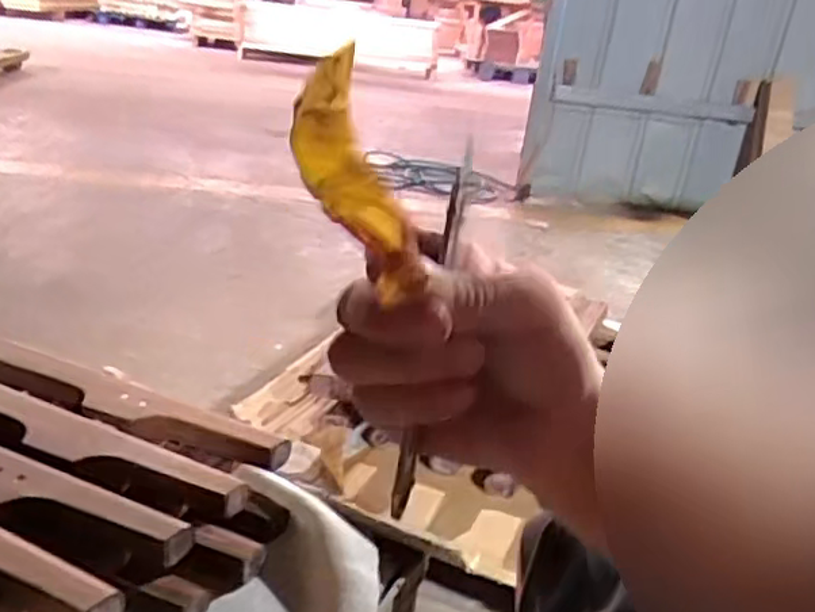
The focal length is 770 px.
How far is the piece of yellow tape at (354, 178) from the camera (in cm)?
20.5
